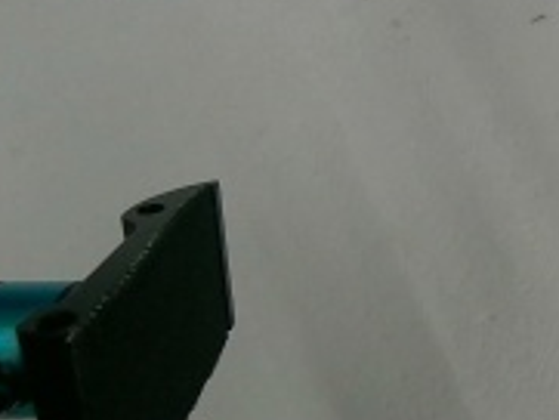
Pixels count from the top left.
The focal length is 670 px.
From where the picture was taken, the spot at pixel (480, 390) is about 6.5 inches away.
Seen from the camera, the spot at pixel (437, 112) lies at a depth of 7.2 inches.
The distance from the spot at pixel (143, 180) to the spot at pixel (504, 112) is 3.9 inches.
